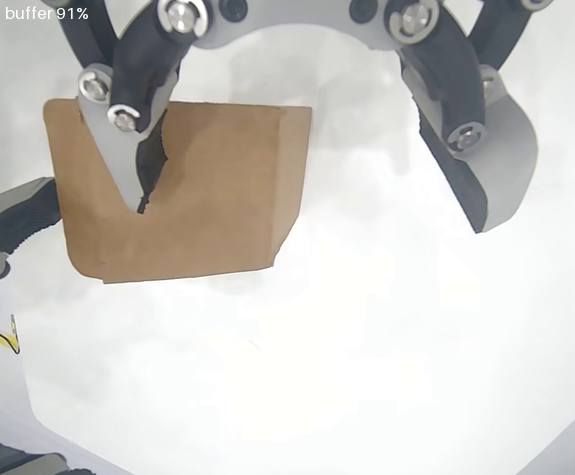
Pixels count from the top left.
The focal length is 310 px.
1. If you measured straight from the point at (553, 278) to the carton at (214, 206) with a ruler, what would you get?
237 mm
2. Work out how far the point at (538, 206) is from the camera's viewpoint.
191 mm
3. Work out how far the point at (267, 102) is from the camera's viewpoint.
206 mm
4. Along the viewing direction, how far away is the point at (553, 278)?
207 mm
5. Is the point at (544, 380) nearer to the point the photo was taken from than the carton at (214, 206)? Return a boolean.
False
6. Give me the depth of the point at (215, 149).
129 mm
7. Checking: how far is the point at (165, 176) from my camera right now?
130 mm
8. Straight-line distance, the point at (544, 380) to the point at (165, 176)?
320 mm
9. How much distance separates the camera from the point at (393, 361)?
268 mm
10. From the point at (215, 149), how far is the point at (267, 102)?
97 mm
